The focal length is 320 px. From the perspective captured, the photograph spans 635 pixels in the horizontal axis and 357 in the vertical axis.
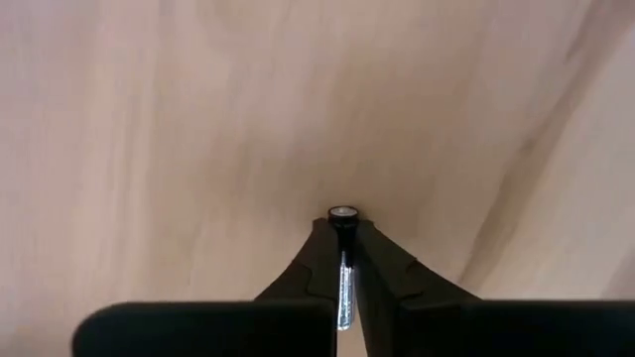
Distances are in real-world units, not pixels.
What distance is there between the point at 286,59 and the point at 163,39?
0.130 ft

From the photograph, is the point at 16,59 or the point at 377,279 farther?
the point at 16,59

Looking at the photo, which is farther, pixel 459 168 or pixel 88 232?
pixel 88 232

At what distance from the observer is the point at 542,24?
0.288ft

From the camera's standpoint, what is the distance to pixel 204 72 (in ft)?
0.331

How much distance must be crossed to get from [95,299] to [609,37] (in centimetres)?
19.6

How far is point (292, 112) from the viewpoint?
10.1 cm

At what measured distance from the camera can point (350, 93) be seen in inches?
3.85

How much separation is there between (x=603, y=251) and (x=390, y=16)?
0.329 ft

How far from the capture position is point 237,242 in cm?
11.5

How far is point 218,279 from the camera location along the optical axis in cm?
12.0

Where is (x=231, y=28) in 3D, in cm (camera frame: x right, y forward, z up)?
(-2.7, 9.7, 4.6)

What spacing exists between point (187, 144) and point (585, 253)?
0.136 metres

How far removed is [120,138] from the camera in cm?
11.0

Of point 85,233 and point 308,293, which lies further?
point 85,233

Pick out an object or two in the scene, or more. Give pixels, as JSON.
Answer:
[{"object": "small silvery battery", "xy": [343, 283]}]

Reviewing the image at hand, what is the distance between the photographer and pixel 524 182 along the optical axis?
0.326 ft

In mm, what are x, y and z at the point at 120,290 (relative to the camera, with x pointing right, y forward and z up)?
(-80, 127, -43)
